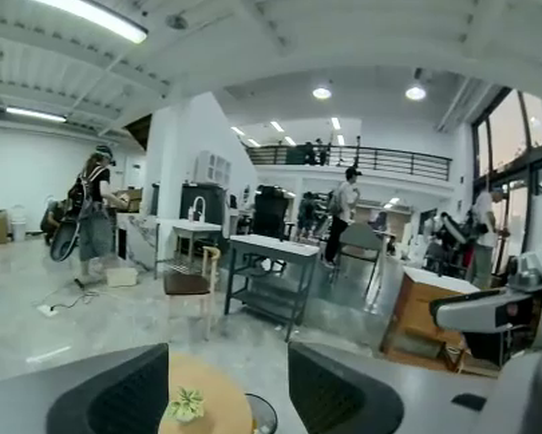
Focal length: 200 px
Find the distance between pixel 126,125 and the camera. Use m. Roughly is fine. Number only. 3.6
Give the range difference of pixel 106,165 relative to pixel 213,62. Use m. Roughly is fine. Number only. -0.5
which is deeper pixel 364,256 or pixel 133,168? pixel 133,168
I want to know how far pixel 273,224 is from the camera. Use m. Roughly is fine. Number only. 3.0
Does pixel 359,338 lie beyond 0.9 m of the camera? yep
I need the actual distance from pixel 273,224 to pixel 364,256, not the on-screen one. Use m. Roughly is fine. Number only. 1.3
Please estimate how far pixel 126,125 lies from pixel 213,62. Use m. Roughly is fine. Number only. 2.8
